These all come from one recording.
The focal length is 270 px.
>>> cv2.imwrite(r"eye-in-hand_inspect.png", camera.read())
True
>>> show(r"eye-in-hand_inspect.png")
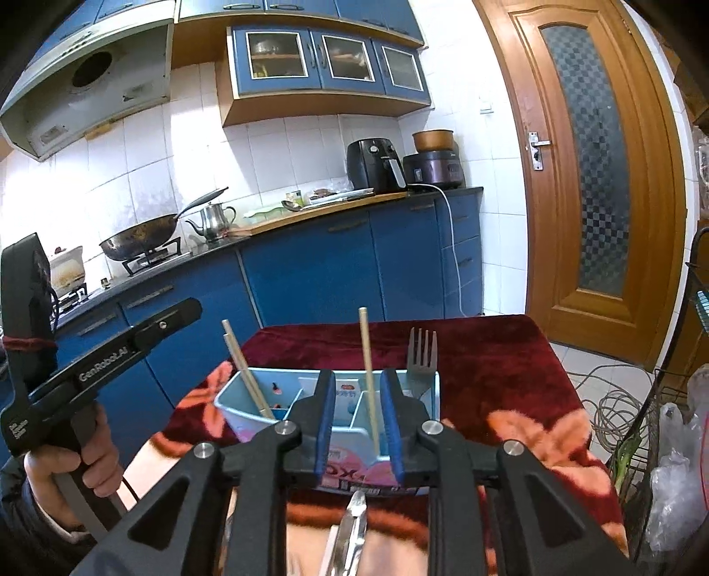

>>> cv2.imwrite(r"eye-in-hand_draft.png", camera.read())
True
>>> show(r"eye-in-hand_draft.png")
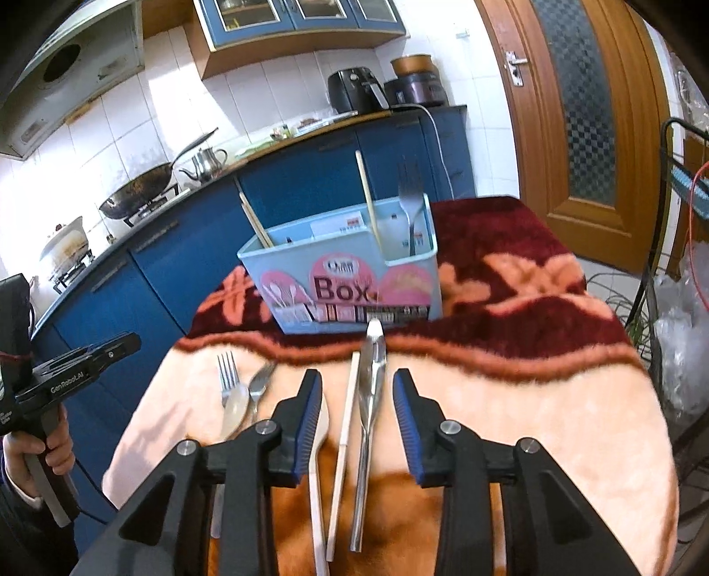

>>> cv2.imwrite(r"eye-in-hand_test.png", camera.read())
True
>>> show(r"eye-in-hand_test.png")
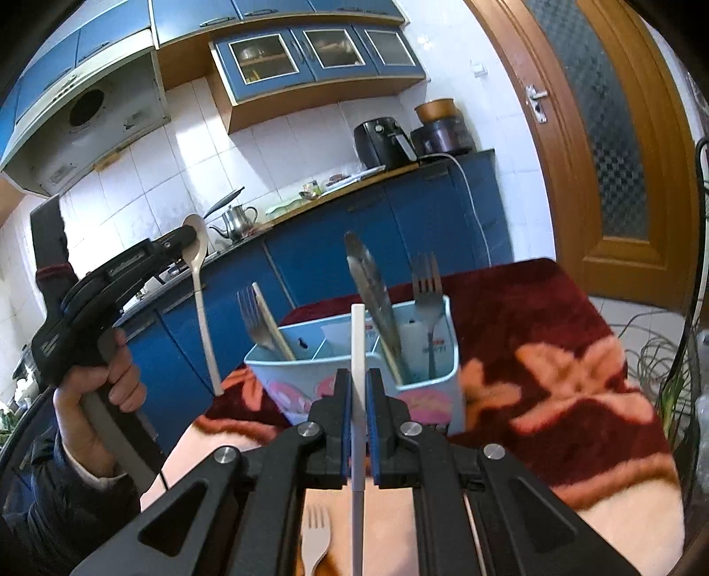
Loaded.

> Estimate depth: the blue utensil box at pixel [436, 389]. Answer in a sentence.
In this image, the depth of the blue utensil box at pixel [436, 389] is roughly 18.8 cm.
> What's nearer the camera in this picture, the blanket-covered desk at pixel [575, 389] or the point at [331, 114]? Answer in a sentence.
Depth-wise, of the blanket-covered desk at pixel [575, 389] and the point at [331, 114], the nearer is the blanket-covered desk at pixel [575, 389].
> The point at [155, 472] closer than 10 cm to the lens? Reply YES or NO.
NO
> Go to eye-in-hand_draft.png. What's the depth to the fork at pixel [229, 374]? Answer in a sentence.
The depth of the fork at pixel [229, 374] is 27.4 cm.
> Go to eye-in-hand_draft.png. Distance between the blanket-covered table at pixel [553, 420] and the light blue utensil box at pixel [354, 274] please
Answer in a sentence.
Measured point to point, the blanket-covered table at pixel [553, 420] and the light blue utensil box at pixel [354, 274] are 20.1 cm apart.
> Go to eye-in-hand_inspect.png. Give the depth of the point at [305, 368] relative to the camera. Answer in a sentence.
The point at [305, 368] has a depth from the camera of 41.8 cm.
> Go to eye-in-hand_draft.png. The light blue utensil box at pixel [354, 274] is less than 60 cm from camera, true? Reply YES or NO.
YES
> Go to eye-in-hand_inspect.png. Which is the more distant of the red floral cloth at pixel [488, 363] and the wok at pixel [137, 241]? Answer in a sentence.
For the red floral cloth at pixel [488, 363] versus the wok at pixel [137, 241], the deeper object is the wok.
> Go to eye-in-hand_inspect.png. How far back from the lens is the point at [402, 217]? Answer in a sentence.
The range from the camera to the point at [402, 217] is 101.1 cm.
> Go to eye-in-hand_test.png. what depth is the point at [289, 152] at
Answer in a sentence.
The distance between the lens and the point at [289, 152] is 116.9 cm.
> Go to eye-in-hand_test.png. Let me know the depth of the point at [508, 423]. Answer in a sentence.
The distance from the camera to the point at [508, 423] comes out to 18.8 cm.
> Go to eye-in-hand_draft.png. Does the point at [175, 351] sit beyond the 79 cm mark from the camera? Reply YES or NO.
NO
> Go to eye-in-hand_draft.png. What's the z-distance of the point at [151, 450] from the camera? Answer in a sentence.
The point at [151, 450] appears at a camera distance of 21.5 cm.
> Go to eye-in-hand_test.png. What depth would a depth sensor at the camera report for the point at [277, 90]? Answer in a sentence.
The camera is separated from the point at [277, 90] by 80.1 cm.
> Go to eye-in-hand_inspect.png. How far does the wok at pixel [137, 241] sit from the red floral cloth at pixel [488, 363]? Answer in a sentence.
A string stretched from the red floral cloth at pixel [488, 363] to the wok at pixel [137, 241] would measure 94.8 cm.
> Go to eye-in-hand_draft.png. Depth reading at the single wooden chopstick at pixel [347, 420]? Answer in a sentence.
The distance from the camera to the single wooden chopstick at pixel [347, 420] is 19.3 cm.
